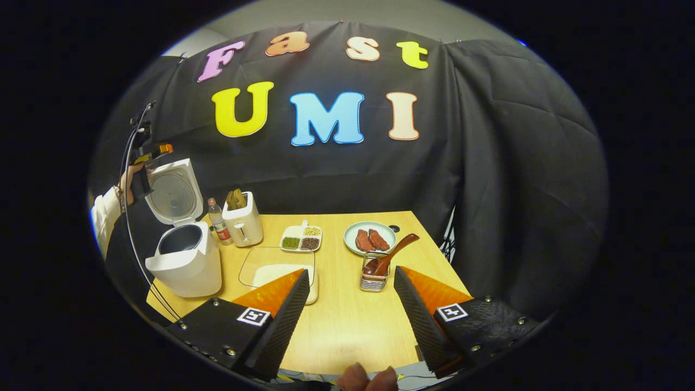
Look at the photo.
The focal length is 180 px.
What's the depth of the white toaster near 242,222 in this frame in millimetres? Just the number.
520
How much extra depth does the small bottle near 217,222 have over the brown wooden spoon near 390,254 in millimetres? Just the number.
90
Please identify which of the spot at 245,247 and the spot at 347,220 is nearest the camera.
spot at 245,247
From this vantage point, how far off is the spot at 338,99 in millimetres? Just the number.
681
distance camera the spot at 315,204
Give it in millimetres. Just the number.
892
